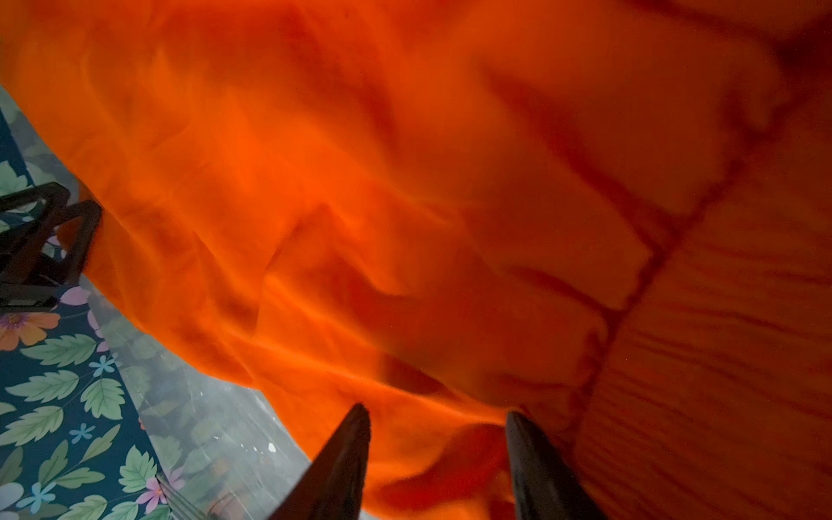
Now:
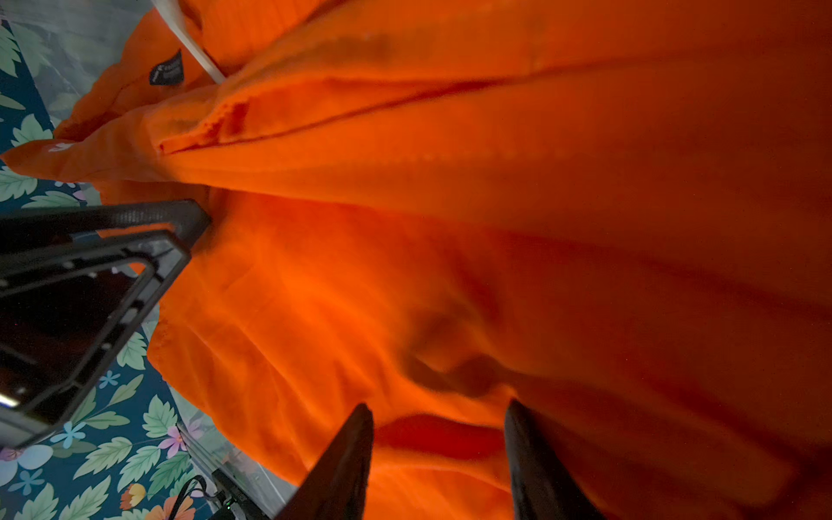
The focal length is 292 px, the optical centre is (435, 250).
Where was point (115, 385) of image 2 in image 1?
[89, 438]
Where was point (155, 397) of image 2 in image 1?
[133, 447]
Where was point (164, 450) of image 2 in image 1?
[142, 505]
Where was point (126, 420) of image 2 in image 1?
[101, 476]
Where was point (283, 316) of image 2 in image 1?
[280, 382]
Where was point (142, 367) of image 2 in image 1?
[119, 416]
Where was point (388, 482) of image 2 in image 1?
out of view
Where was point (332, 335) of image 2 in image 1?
[329, 402]
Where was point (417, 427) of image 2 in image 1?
[411, 488]
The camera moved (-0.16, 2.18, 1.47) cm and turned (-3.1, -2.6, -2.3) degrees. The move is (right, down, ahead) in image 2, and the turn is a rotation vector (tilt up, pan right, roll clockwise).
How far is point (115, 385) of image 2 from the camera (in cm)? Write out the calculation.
Same point in image 1: (89, 438)
Lens distortion: small, but non-square pixels can throw off triangulation
Estimated depth: about 53.9 cm
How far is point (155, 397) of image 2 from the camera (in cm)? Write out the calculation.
Same point in image 1: (133, 447)
Lens distortion: small, but non-square pixels can throw off triangulation
Estimated depth: about 58.0 cm
